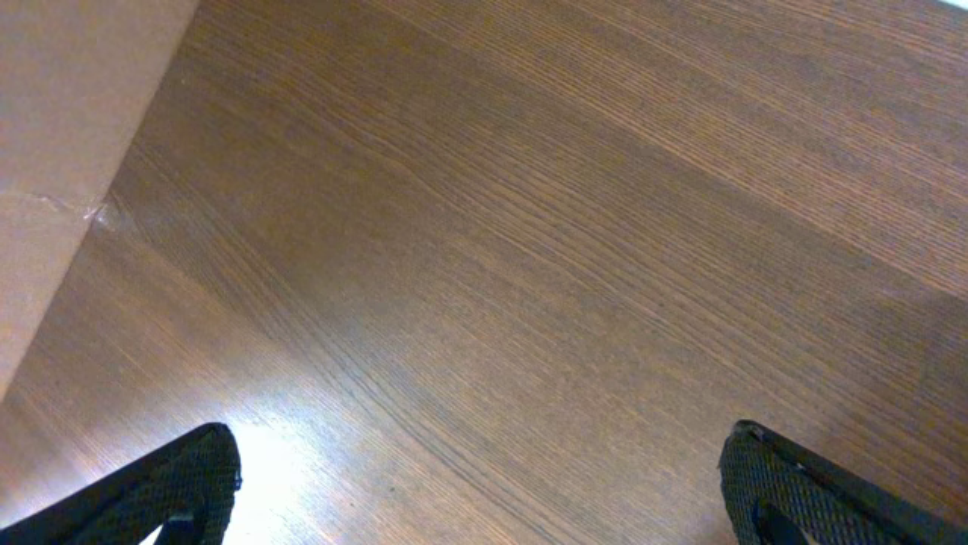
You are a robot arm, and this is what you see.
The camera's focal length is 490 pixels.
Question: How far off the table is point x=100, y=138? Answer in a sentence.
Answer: It's 2.4 cm up.

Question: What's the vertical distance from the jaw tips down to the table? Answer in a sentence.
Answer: The drop is 25.1 cm.

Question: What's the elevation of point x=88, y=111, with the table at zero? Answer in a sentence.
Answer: It's 4.1 cm up.

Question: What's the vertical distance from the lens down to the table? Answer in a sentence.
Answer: It's 34.4 cm up.

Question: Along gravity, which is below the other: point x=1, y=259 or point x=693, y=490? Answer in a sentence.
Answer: It's point x=693, y=490.

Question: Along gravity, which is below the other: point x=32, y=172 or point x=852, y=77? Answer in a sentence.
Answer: Point x=852, y=77 is lower.

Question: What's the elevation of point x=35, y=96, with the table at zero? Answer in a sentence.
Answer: Its height is 7.8 cm.

